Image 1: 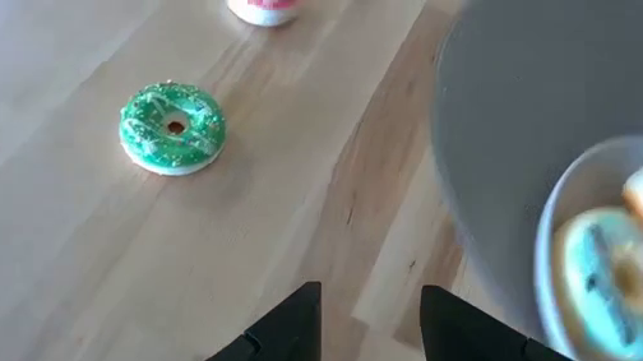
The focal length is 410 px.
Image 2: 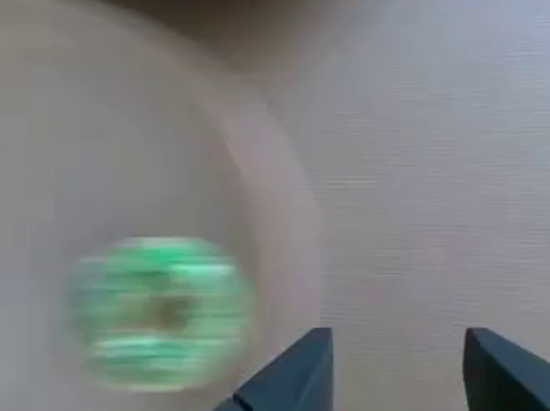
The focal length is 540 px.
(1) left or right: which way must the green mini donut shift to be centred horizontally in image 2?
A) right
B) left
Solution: A) right
